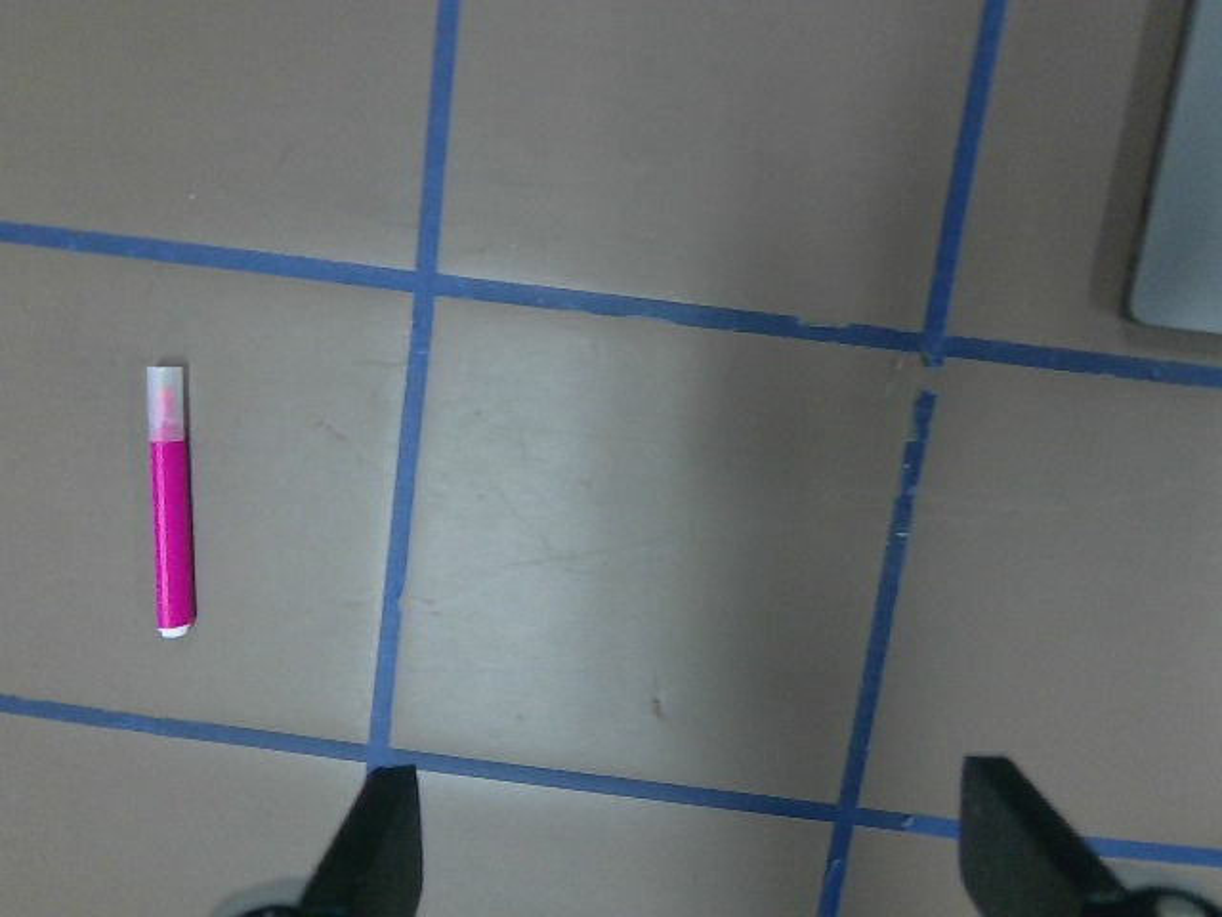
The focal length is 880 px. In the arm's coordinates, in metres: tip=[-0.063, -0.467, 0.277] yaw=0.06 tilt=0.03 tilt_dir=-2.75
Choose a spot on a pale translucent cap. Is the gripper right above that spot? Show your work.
Pale translucent cap: pixel (163, 381)
Where the gripper would land: (658, 513)
Offset right in the picture ≈ -0.241 m
Offset up in the picture ≈ 0.066 m
Picture right, in the arm's axes = (cos(yaw), sin(yaw)) = (cos(0.06), sin(0.06)) = (0.998, 0.060)
Picture up, in the arm's axes = (-sin(yaw), cos(yaw)) = (-0.060, 0.998)
Move = offset right × picture right + offset up × picture up = -0.241 × (0.998, 0.060) + 0.066 × (-0.060, 0.998) = (-0.244, 0.051) m
Target = tip + move = (-0.063, -0.467) + (-0.244, 0.051) = (-0.307, -0.416) m
Length of the move = √((-0.244)² + 0.051²) = 0.249 m
Lined up (within 0.02 m)? 0.249 ≥ 0.02, so no
